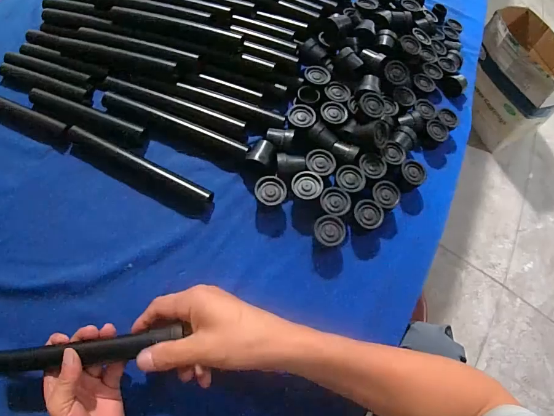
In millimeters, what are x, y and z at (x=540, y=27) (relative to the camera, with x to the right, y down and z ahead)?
(985, -702, 1040)

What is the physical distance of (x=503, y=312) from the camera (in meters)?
1.067

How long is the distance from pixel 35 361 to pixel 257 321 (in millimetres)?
238

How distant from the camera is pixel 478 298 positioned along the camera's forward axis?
109.0cm

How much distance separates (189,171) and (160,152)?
0.048 meters

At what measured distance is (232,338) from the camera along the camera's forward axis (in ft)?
0.940

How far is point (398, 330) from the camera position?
1.307 feet

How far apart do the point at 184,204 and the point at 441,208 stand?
32.6 centimetres

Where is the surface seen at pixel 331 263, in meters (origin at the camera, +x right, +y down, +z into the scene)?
(0.062, 0.063, 0.426)

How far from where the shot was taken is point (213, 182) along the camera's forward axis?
442 millimetres

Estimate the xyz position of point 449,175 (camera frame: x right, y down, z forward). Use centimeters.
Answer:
(24.1, -4.8, 48.7)

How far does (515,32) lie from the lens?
0.983 m

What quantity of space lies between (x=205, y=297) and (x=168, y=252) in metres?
0.126

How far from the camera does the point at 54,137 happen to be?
43.5cm

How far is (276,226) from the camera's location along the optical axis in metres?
0.433

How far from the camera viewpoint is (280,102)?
47.6cm

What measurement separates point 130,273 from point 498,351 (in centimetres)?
115.4
